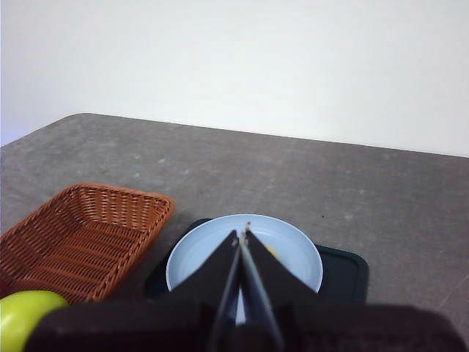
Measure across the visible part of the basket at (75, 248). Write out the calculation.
Physical size ≈ 18.7 cm
Edge pixels: (8, 230), (144, 253)
Apparent size = √((144 - 8)² + (253 - 230)²) = 138 px
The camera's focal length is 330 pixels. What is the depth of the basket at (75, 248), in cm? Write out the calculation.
Depth = focal length · physical size / apparent size = 330 · 18.7 / 138 = 44.7 cm
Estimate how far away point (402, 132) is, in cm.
70.9
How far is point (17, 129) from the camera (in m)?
1.134
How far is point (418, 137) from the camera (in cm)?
70.2
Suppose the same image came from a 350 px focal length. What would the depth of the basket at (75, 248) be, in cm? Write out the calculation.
Depth = focal length · physical size / apparent size = 350 · 18.7 / 138 = 47.4 cm
